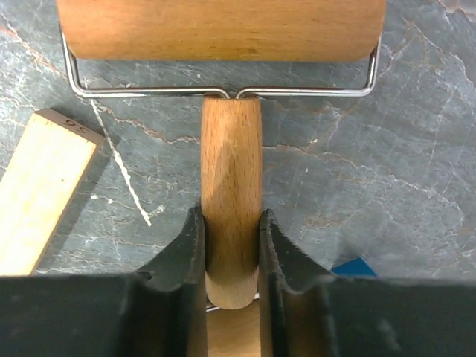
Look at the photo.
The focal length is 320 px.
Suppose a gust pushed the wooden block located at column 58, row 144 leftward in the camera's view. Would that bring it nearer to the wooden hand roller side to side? no
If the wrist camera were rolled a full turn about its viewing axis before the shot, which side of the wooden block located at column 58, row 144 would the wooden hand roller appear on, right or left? right
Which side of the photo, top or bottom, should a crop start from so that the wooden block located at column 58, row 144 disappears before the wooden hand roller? bottom
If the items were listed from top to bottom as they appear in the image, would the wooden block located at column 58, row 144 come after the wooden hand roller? yes
